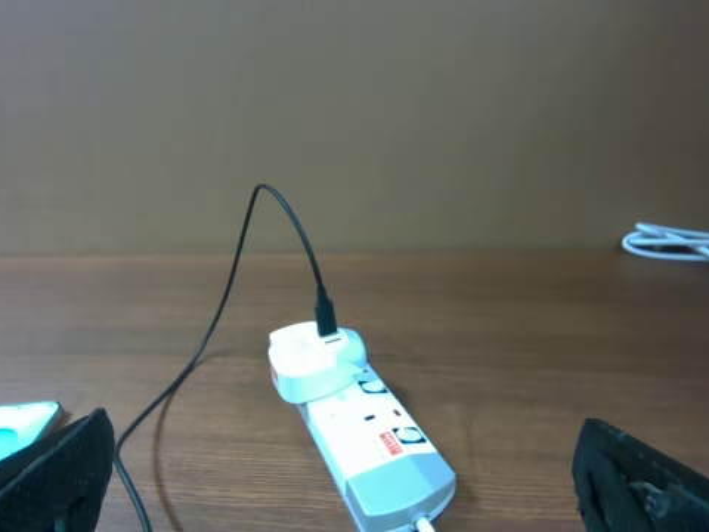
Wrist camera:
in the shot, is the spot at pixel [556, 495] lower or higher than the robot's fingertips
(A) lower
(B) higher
A
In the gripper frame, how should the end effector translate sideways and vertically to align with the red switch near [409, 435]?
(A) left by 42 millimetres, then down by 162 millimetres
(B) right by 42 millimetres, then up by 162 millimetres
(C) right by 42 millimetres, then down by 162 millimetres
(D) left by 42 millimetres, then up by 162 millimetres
C
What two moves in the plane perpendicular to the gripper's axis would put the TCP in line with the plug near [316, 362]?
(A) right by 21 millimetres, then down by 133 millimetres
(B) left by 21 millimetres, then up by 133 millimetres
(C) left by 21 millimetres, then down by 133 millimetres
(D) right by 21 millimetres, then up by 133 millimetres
C
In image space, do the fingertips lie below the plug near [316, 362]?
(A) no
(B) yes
B
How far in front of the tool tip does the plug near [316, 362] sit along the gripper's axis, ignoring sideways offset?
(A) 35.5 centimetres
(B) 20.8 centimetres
B
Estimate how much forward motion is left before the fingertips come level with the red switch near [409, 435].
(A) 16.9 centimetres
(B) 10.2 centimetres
A
